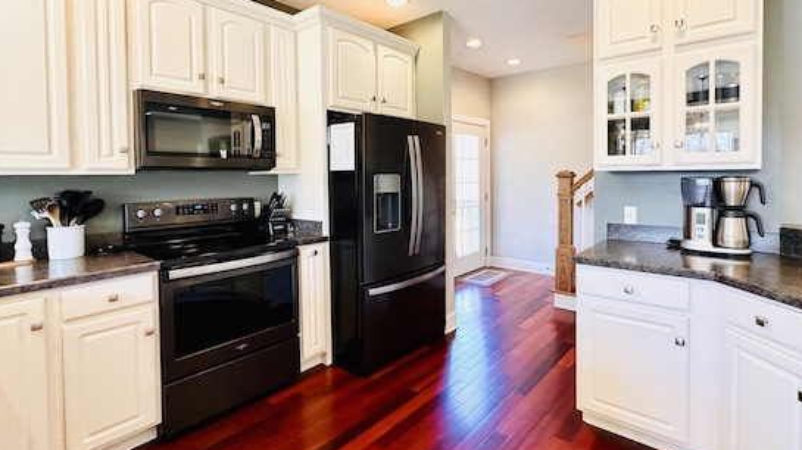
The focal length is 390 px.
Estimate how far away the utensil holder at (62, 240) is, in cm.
198.9
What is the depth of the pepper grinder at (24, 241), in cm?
192.4
